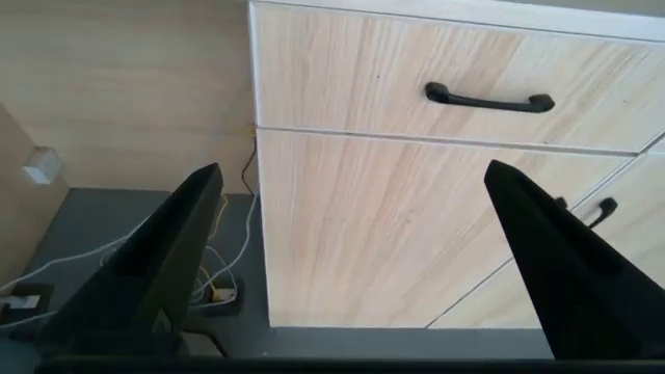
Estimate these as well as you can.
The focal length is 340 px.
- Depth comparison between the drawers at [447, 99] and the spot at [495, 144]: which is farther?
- the spot at [495, 144]
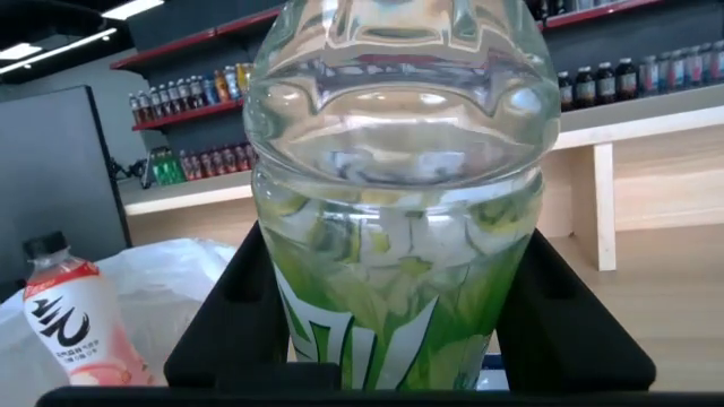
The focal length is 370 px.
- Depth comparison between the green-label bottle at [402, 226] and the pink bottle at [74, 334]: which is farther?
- the pink bottle
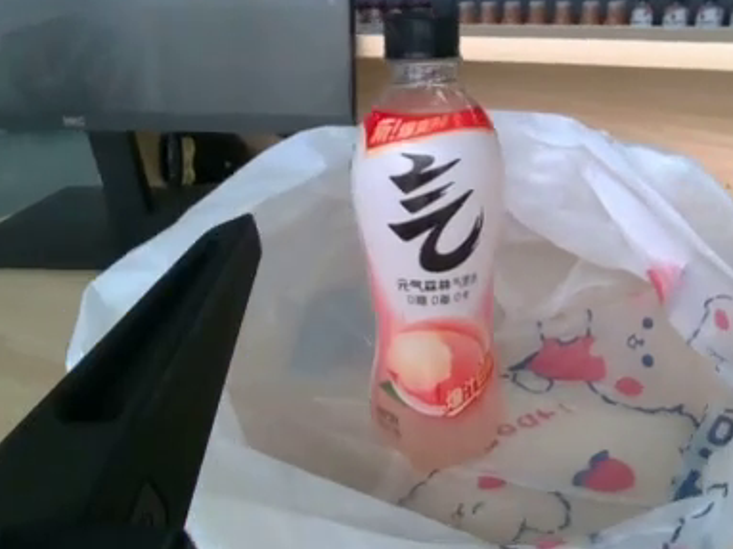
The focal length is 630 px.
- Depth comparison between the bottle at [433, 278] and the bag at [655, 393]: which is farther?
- the bag
